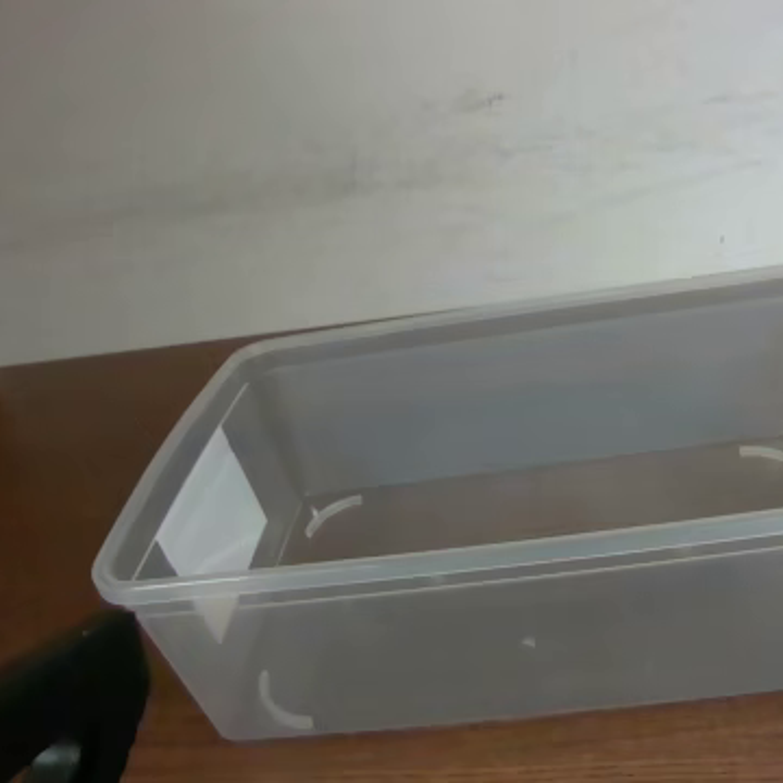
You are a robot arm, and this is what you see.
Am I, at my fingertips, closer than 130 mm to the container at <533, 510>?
no
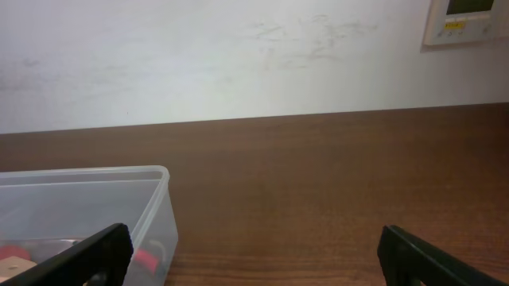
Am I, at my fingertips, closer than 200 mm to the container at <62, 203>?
no
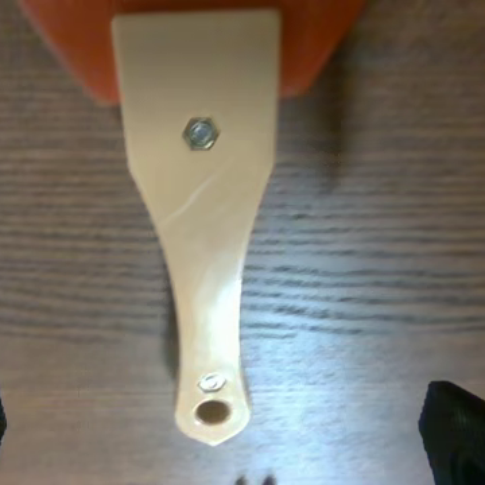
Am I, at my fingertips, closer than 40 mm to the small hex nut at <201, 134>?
no
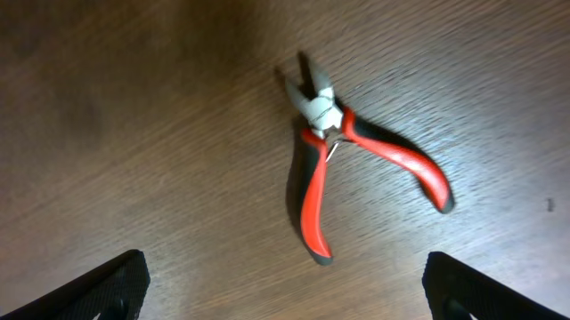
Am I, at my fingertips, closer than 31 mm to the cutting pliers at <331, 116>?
no
